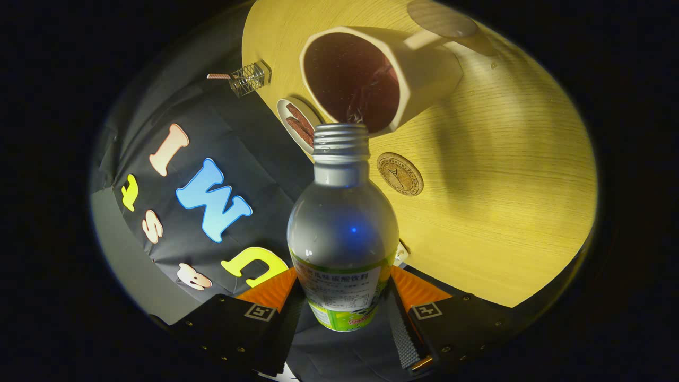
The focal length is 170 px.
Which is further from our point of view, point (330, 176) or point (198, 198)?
point (198, 198)

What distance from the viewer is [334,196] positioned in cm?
8.1

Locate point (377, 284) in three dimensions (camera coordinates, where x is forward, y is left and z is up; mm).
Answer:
(93, -20, -60)

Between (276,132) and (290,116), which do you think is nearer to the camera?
(290,116)

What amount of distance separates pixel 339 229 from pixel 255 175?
2.310ft

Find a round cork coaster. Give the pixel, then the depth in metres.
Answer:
(399, 174), 0.299 metres

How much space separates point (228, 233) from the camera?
64.5cm

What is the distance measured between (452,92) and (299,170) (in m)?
0.670

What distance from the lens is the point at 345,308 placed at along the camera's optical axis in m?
0.095

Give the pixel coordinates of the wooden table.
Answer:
[504, 202]

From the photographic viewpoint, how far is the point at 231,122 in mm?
581

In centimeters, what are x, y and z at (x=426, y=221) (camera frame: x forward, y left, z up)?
(35.9, -18.4, -6.1)

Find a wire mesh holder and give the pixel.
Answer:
(249,78)

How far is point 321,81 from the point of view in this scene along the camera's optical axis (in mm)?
112

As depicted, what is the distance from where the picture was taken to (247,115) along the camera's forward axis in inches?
23.72

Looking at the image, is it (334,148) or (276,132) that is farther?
(276,132)

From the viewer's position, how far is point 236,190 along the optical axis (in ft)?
2.097

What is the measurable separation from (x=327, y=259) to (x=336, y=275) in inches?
0.50

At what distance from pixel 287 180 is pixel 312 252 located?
677mm

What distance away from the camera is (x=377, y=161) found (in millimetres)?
317

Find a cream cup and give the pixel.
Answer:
(372,74)

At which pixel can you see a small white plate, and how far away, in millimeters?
(285, 116), 385 millimeters
